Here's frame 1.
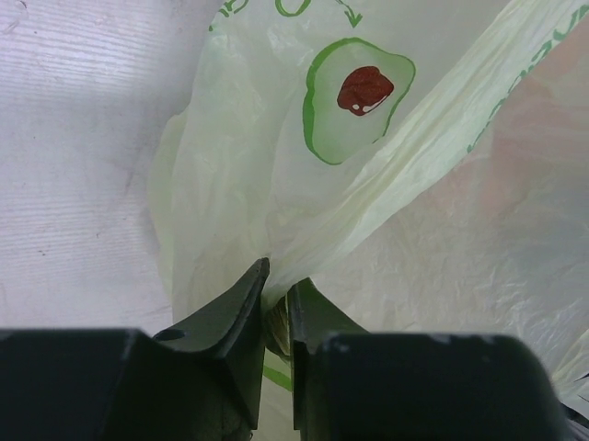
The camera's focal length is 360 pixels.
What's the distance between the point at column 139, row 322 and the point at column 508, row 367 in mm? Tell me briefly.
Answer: Around 328 millimetres.
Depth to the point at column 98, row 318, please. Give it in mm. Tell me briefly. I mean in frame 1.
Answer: 296 millimetres, roughly.
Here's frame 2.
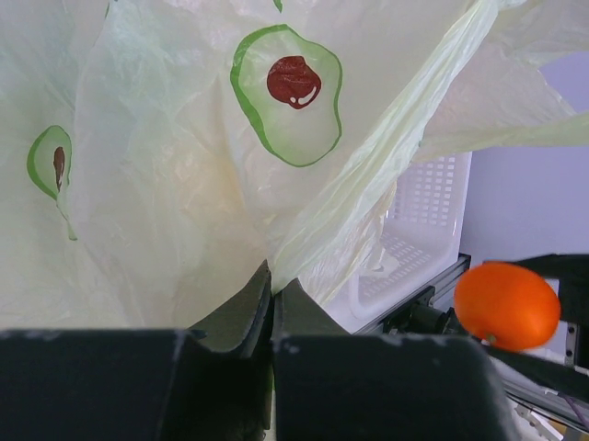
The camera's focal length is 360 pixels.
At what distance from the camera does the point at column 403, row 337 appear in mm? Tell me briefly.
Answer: Somewhere near 33 millimetres.
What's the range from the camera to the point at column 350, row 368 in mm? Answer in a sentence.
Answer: The camera is 31 millimetres from the point at column 350, row 368.
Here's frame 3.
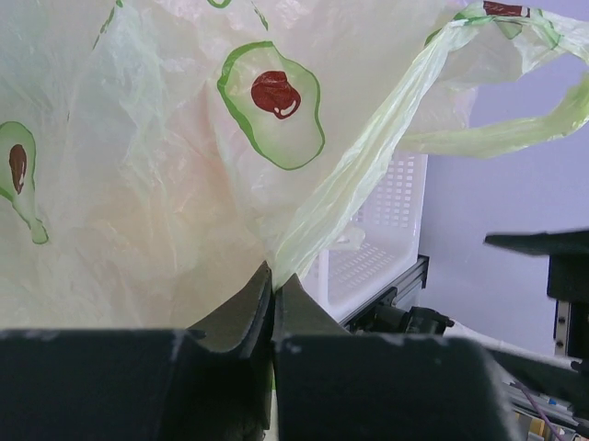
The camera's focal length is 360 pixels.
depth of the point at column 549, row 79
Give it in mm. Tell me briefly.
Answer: 734 millimetres from the camera.
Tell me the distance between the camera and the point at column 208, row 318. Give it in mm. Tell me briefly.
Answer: 86 millimetres from the camera.
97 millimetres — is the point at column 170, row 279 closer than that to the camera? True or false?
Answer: False
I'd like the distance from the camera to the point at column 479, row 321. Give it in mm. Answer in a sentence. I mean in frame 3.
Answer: Its depth is about 925 millimetres.
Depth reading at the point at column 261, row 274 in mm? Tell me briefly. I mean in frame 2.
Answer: Roughly 122 millimetres from the viewpoint.
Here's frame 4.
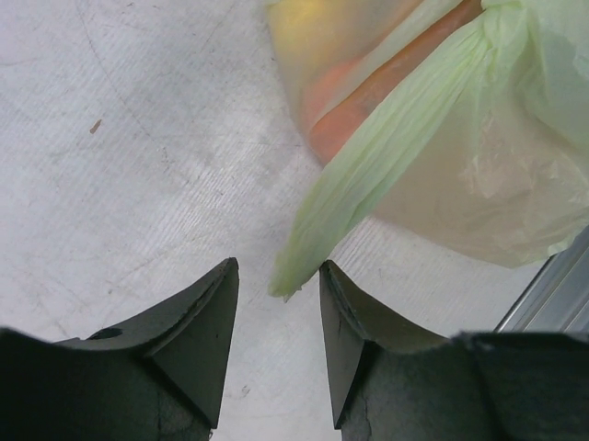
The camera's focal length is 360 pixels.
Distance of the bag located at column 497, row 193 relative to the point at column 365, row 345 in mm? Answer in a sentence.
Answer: I get 209 millimetres.
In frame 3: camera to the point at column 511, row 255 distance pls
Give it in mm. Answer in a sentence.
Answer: I'd say 848 millimetres.
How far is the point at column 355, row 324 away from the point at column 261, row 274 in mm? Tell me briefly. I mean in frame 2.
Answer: Looks like 492 millimetres.
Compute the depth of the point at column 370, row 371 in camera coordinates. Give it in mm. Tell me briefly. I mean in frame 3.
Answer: Close to 31 millimetres.
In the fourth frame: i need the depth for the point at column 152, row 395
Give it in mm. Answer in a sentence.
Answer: Its depth is about 62 millimetres.
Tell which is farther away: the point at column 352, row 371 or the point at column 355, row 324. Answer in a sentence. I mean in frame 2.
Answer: The more distant is the point at column 355, row 324.
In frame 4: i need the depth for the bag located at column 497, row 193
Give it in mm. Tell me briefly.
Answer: About 234 millimetres from the camera.
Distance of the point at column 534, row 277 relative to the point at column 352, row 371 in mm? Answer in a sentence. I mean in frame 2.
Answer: They're about 316 millimetres apart.
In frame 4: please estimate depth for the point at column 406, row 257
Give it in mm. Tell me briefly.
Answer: Looks like 284 millimetres.
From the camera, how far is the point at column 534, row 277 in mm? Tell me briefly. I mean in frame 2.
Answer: Depth: 284 millimetres.
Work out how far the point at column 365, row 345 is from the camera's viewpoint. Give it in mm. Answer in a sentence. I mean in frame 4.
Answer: The depth is 68 millimetres.
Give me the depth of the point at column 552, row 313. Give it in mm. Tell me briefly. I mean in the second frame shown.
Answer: Depth: 277 millimetres.
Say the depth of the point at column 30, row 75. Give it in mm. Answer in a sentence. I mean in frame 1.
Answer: I'd estimate 227 millimetres.
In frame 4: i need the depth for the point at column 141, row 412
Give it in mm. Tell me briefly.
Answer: 62 millimetres, roughly.
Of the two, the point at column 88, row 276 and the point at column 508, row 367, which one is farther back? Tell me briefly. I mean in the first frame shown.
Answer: The point at column 88, row 276.
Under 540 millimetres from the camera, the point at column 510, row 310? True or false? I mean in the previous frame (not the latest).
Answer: False
